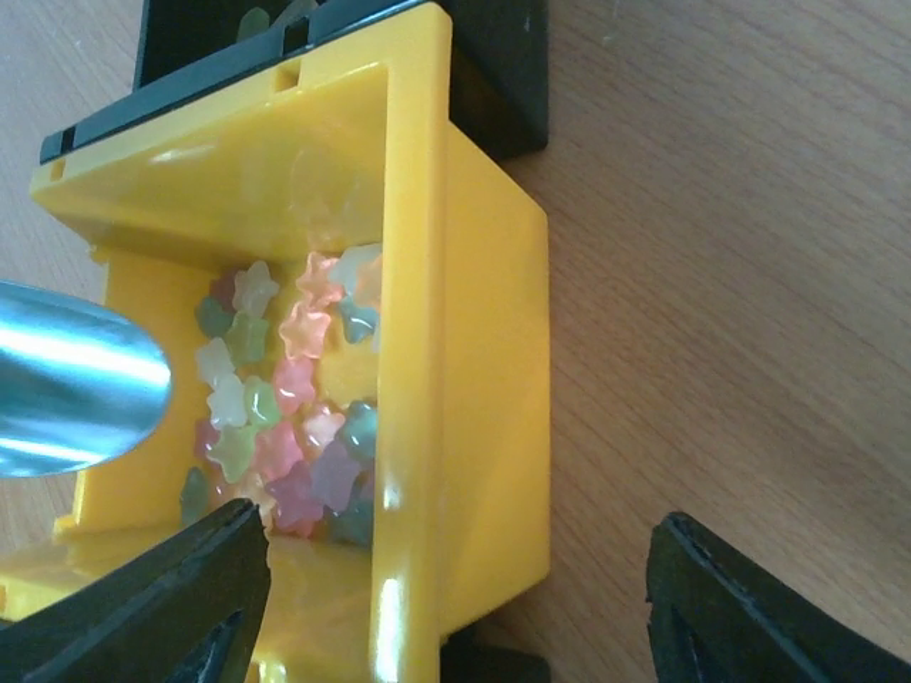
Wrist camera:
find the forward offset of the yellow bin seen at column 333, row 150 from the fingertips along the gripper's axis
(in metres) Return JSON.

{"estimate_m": 0.062}

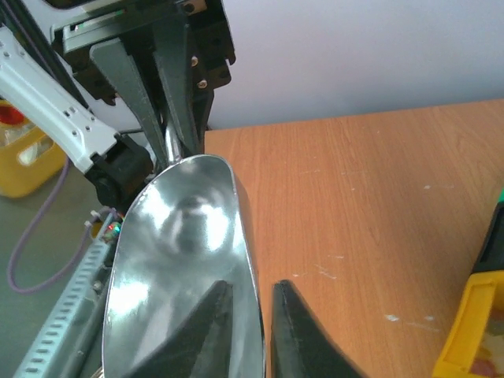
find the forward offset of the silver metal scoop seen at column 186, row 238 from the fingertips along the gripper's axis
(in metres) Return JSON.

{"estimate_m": 0.054}

